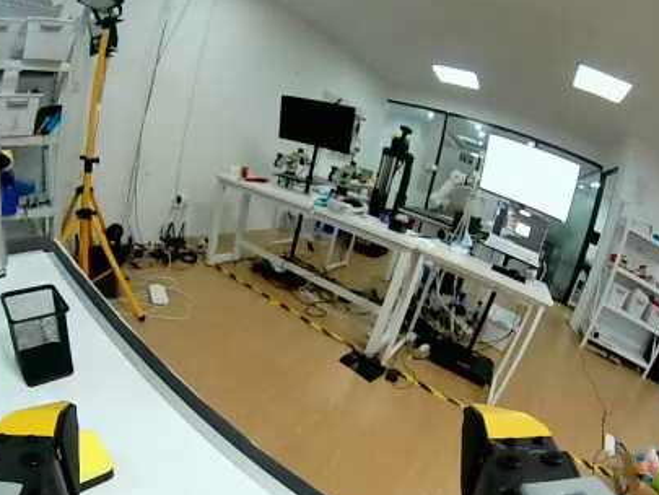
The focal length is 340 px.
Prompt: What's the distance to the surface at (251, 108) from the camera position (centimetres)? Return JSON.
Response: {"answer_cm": 324.2}

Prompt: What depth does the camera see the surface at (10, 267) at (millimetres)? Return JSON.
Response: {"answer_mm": 466}

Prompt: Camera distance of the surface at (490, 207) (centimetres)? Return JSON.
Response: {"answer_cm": 289.7}

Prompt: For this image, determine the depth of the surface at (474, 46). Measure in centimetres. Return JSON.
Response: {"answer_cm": 292.9}

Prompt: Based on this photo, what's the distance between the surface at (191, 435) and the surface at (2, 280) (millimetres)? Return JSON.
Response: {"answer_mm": 495}

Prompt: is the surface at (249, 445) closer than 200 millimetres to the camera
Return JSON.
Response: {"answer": false}

